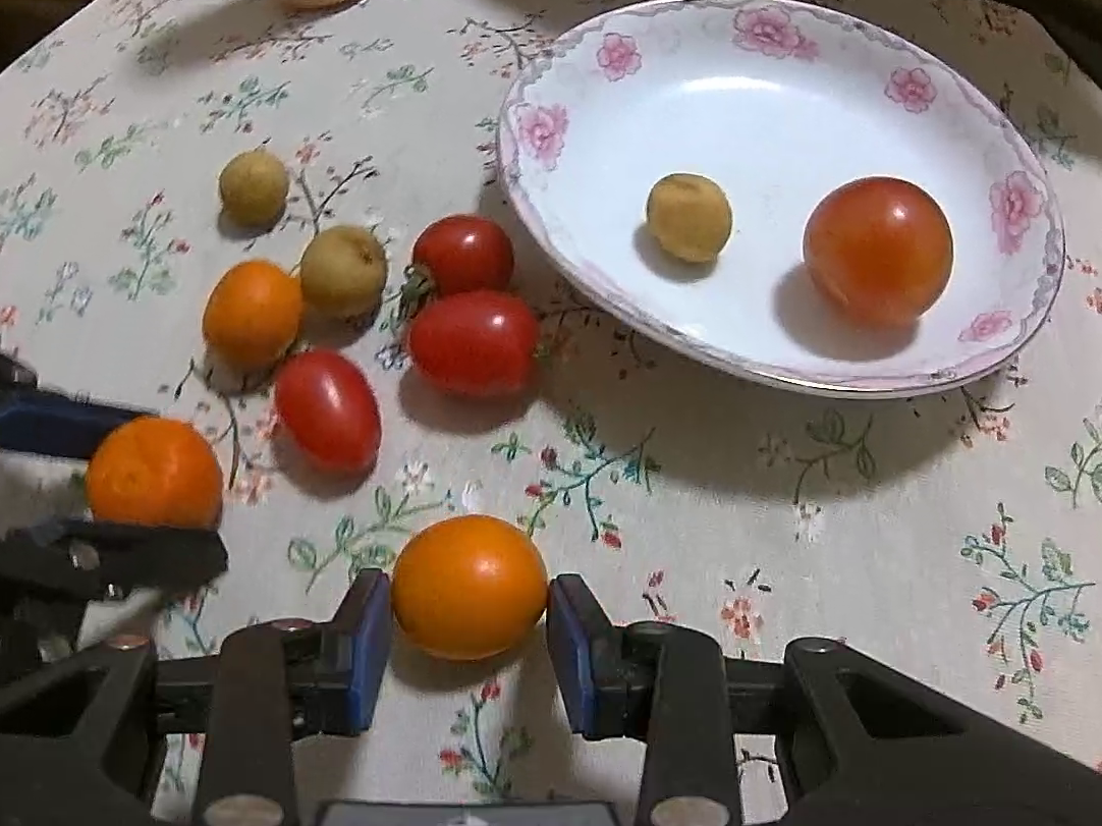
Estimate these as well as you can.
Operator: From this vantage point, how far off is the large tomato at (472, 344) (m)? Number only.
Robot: 0.190
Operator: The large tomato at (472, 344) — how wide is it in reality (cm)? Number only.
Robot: 3.4
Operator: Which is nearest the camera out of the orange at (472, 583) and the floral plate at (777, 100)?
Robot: orange
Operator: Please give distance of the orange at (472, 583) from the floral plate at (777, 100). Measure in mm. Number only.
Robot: 214
